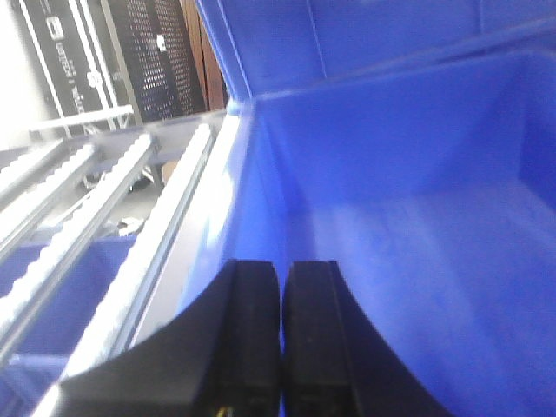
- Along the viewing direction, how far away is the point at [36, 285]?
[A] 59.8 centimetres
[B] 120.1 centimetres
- A
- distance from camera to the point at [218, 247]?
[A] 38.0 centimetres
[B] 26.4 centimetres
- B
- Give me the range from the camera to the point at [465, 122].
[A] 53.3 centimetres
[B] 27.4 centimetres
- A
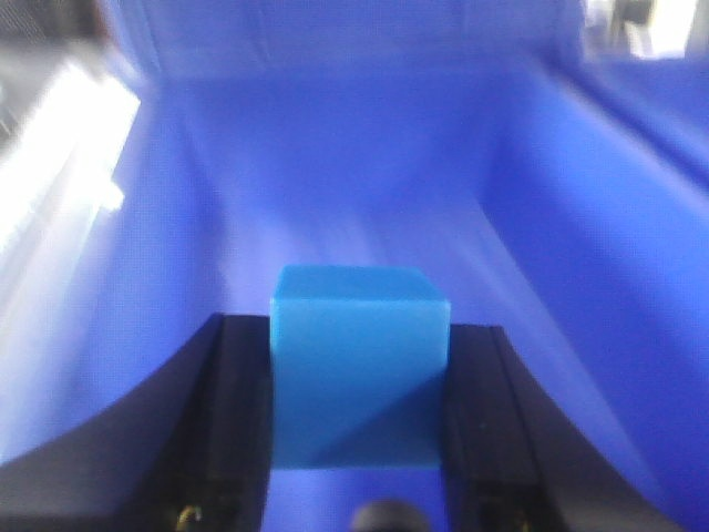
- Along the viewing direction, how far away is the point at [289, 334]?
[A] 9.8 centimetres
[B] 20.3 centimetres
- A
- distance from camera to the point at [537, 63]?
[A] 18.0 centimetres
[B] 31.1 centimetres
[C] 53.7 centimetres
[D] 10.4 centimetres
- C
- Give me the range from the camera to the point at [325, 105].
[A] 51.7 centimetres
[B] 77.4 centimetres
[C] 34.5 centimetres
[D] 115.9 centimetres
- A
